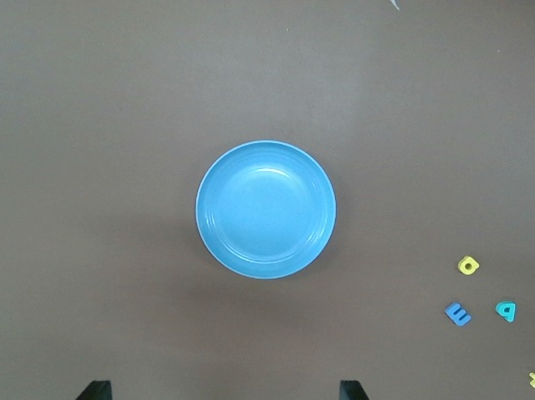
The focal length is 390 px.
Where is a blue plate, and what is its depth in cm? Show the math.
Position in the image: (266, 206)
Edges: (196, 209), (335, 209)
Size in the image = 335 − 196 = 139 px
True size ≈ 19.5 cm
Depth = focal length × true size / size in the image = 390 × 19.5 / 139 = 54.7 cm
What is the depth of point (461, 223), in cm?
56.9
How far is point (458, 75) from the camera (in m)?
0.521
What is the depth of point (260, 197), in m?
0.557
